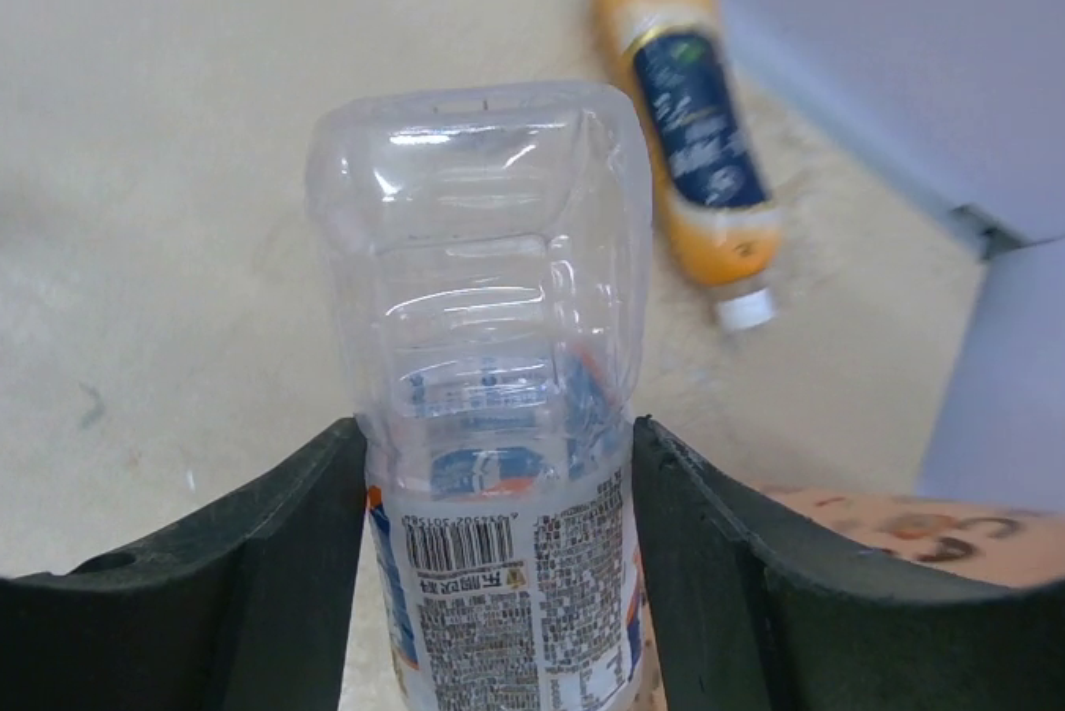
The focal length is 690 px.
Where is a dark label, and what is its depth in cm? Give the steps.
Pixel: (682, 79)
Edge pixels: (666, 35), (726, 206)
Size in the image = √((726 - 666)² + (206 - 35)²) = 181 px
Real size ≈ 9.7 cm
Depth = focal length × real size / size in the image = 690 × 9.7 / 181 = 37.0 cm
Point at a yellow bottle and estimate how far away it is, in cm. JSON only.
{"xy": [654, 10], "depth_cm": 36.4}
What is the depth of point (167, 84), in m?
0.336
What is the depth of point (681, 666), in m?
0.101
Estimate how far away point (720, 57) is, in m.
0.377
